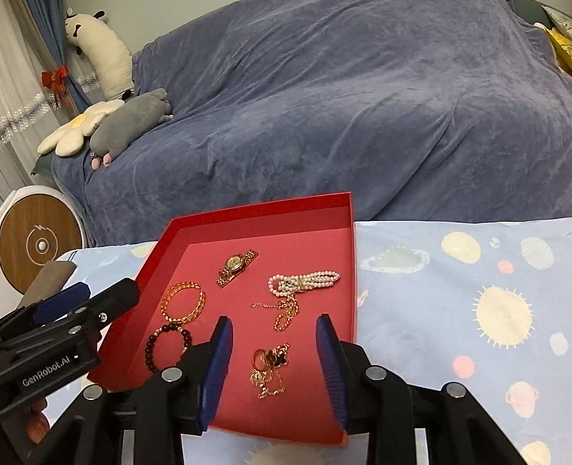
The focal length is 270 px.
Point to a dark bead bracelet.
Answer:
(166, 344)

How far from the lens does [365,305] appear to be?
0.778 ft

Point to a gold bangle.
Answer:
(183,302)

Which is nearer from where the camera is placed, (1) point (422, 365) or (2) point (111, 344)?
(1) point (422, 365)

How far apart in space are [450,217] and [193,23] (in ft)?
4.73

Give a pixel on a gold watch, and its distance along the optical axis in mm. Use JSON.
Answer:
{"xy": [235, 264], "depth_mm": 306}

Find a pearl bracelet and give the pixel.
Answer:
(303, 282)

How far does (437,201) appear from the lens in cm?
64.4

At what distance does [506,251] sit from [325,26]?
103.2 cm

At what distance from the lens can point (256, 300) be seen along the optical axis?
0.28m

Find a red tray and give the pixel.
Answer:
(351, 246)

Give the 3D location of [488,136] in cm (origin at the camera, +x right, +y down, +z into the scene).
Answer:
(52.7, -25.6, 53.6)

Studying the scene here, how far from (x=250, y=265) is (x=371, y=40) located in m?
0.98

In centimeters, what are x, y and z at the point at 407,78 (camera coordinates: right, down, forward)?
(40.0, -50.7, 72.8)

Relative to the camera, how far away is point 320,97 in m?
0.75

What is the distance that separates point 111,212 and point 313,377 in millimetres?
1092

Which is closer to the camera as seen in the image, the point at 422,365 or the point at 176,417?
the point at 176,417

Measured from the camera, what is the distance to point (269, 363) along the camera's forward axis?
0.22 meters

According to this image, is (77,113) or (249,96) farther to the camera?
(77,113)

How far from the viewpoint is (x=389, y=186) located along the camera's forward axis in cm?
66.8

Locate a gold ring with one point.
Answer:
(269, 369)

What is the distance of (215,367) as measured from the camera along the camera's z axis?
0.08m

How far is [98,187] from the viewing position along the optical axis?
37.04 inches
